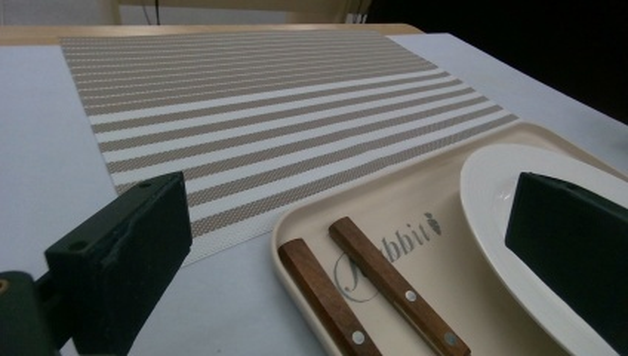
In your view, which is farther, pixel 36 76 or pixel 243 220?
pixel 36 76

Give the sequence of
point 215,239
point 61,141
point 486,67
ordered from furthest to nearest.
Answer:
point 486,67 > point 61,141 > point 215,239

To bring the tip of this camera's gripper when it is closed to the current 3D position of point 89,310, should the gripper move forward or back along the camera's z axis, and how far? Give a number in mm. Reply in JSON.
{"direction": "back", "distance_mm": 55}

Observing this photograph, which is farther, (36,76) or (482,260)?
(36,76)

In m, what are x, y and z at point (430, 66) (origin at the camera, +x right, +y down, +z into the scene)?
(0.178, -0.171, 0.489)

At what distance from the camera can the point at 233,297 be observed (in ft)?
0.55

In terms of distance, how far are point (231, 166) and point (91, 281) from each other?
0.604 ft

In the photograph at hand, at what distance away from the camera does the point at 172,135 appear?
0.24 m

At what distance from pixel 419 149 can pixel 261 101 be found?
159mm

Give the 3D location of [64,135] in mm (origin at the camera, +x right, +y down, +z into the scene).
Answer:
(-173, -30, 221)

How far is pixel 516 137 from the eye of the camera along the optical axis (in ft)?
1.21

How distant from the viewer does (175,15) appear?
1.69 m

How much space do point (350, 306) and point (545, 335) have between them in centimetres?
11.9

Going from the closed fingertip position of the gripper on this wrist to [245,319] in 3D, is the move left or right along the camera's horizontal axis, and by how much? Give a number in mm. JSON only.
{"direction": "left", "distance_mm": 44}

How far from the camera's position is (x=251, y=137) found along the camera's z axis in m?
0.27

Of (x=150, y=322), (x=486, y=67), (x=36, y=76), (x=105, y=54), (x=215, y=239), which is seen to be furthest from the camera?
(x=486, y=67)

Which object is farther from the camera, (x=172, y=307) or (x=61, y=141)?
(x=61, y=141)

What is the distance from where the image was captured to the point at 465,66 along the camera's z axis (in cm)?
53.1

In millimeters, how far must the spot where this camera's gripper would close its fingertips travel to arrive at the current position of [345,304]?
79

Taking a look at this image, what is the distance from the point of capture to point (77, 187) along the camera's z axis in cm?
19.3

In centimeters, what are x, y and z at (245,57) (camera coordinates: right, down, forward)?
(-7.9, -14.0, 37.1)

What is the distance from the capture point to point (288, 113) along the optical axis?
0.998 ft

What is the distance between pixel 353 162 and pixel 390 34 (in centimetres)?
39.1

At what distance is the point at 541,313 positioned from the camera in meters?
0.16

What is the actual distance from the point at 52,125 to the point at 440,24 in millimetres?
1385

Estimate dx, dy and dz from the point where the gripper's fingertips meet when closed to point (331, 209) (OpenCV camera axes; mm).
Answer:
(2, 20, 109)

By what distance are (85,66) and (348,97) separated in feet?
0.83
